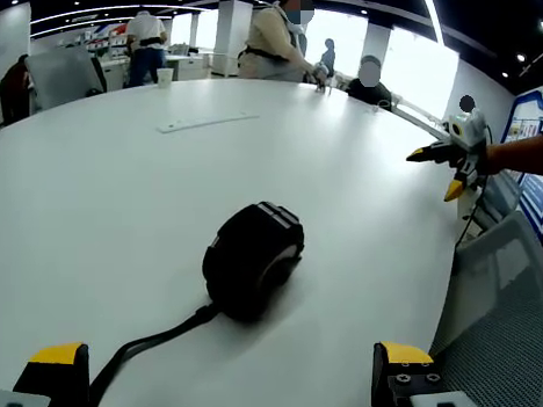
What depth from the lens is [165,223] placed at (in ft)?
0.899

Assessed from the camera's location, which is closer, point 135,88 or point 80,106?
point 80,106

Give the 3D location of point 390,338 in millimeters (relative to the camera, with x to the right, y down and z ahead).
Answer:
(134, 138, 214)

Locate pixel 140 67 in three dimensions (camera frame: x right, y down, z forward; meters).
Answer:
(-1.106, -1.281, 1.744)

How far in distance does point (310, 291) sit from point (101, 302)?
0.686ft

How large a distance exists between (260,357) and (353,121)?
100.8 centimetres

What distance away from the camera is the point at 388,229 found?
0.379 m

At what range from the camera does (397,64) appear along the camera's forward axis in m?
3.731

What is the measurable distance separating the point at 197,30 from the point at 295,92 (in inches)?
204.06

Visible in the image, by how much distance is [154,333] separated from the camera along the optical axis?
0.543 ft

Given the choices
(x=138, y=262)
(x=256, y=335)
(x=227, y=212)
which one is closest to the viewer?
(x=256, y=335)

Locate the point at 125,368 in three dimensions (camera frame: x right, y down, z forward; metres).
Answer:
(-0.111, 0.126, 0.133)

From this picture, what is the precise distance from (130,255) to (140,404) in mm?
153

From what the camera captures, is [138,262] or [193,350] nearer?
[193,350]

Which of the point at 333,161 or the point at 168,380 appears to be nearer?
the point at 168,380

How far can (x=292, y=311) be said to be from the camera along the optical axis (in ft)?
0.716

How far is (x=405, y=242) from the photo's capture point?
0.360m

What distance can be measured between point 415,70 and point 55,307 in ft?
17.442

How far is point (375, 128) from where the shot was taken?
3.314 ft

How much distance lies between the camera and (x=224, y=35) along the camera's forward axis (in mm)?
4096

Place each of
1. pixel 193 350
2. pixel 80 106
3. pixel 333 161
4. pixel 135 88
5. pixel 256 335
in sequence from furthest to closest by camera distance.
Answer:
pixel 135 88 → pixel 80 106 → pixel 333 161 → pixel 256 335 → pixel 193 350

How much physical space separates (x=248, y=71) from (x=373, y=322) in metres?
1.562

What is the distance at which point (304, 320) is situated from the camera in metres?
0.212
